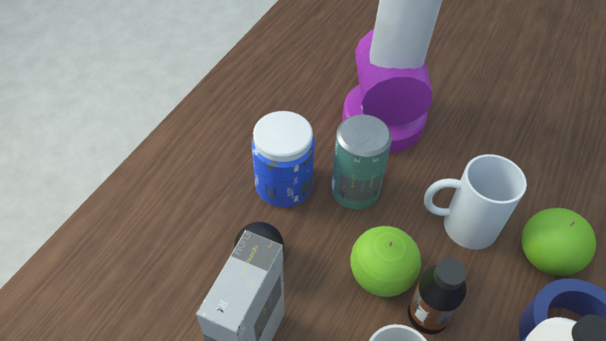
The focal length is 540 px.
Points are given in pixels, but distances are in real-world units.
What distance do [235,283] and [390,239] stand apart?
20.9 centimetres

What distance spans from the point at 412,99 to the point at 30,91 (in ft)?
4.99

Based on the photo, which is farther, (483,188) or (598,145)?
(598,145)

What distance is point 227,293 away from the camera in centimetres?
46.9

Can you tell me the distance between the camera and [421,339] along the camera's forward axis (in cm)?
54.4

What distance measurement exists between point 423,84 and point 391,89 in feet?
0.13

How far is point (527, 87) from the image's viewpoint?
0.87 m

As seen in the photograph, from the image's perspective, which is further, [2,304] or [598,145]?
[598,145]

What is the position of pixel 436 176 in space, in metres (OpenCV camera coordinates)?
(0.187, 0.009, 0.757)

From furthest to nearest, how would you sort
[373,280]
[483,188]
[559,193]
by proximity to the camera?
[559,193]
[483,188]
[373,280]

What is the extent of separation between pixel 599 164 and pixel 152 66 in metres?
1.49

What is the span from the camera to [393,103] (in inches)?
27.93

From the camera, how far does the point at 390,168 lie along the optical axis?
76.4cm

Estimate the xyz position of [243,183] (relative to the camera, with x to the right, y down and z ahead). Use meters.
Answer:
(-0.082, 0.018, 0.744)

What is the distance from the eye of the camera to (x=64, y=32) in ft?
6.49

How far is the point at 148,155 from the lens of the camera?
0.77 meters

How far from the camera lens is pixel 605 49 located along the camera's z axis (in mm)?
926
